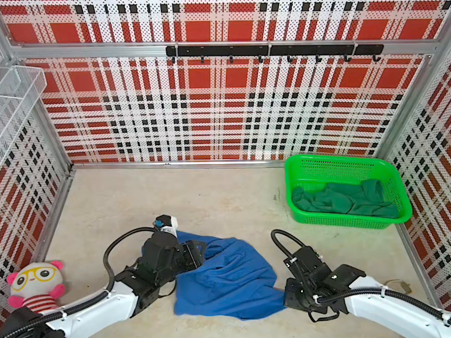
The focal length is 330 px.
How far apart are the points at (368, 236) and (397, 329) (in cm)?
55.6
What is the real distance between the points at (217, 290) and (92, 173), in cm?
65.8
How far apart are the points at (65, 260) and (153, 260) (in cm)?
47.9
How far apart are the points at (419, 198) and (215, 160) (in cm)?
71.1
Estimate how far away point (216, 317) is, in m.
0.864
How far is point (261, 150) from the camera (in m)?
1.272
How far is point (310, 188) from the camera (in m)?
1.154
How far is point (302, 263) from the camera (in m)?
0.676
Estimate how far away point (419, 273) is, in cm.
99.8
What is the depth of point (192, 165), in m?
1.345
